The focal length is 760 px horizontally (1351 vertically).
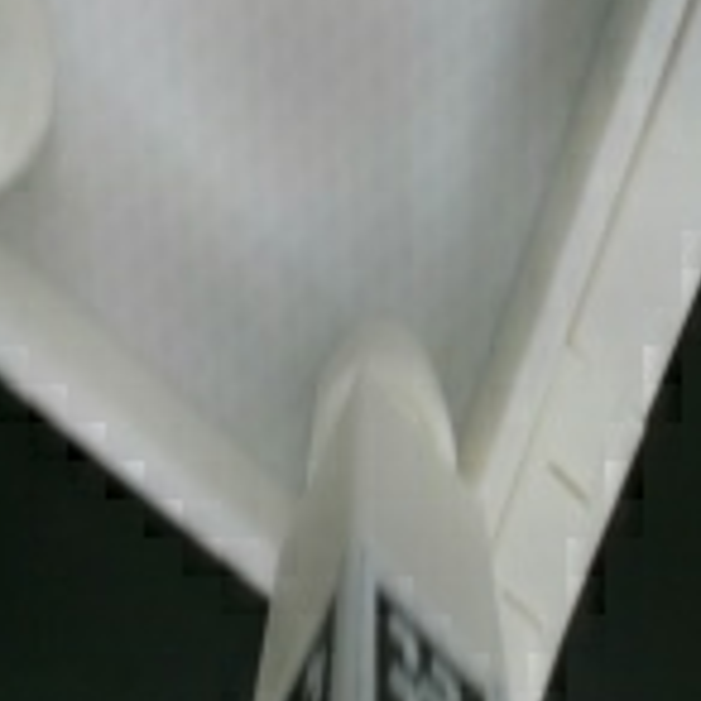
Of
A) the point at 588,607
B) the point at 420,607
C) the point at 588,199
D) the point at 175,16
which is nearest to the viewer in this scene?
the point at 420,607

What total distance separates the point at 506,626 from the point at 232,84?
3.76 inches

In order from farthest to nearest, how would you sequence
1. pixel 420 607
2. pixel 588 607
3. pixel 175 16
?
pixel 588 607
pixel 175 16
pixel 420 607

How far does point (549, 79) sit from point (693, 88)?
0.036 meters

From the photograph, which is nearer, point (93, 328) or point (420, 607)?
point (420, 607)

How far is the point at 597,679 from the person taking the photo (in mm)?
204

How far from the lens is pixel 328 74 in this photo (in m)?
0.182

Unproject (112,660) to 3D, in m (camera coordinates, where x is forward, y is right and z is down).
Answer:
(0.203, -0.062, 0.046)

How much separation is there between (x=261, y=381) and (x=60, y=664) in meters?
0.068

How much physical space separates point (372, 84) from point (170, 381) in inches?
2.53

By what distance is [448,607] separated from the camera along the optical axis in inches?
4.72

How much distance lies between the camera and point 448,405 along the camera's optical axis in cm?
19.2

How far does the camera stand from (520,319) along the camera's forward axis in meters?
0.175

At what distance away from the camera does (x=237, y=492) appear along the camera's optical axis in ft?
0.580

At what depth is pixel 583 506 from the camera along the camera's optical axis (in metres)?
0.167

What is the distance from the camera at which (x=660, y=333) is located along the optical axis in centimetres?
16.2

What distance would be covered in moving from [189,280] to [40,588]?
60 mm

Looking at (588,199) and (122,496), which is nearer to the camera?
(588,199)

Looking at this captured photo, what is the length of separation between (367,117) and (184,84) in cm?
4.2

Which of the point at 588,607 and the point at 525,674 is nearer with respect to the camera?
the point at 525,674

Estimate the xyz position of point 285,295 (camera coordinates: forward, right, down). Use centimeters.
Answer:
(18.9, -1.6, -0.8)

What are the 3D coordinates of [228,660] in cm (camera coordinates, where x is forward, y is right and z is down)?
(20.3, -3.2, 4.6)

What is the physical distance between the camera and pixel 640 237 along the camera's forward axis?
160mm
